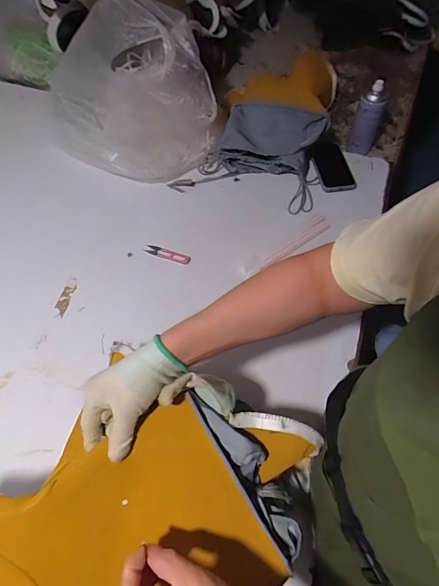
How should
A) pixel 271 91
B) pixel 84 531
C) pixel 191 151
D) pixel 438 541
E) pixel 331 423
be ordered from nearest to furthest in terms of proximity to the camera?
pixel 438 541, pixel 84 531, pixel 331 423, pixel 191 151, pixel 271 91

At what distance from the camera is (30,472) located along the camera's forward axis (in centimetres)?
59.2

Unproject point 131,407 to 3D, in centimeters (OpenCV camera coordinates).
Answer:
(-9.1, 11.7, 38.5)

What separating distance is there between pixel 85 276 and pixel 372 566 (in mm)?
665

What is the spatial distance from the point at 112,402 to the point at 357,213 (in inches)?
27.39

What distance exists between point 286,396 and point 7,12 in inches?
54.56

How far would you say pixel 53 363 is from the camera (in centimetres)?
68.3

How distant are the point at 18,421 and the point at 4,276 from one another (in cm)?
30.6

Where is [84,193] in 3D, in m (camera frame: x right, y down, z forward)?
(-0.305, -0.226, 0.848)

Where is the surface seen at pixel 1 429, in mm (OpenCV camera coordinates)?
(-363, 227, 625)

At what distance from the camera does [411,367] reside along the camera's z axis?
28.1 centimetres

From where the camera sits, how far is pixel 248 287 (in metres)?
0.421

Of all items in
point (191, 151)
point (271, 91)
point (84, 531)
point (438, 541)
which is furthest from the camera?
point (271, 91)

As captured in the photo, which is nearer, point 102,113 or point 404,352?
point 404,352

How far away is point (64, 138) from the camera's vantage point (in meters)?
0.866

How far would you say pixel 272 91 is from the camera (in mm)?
1057

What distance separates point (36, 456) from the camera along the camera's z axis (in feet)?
1.984

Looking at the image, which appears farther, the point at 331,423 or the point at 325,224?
the point at 325,224

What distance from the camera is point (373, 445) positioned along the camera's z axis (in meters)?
0.335

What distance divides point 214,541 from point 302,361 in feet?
1.160

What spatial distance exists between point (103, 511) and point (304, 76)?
1.071 m

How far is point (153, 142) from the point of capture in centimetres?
82.1

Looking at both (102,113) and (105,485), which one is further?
(102,113)
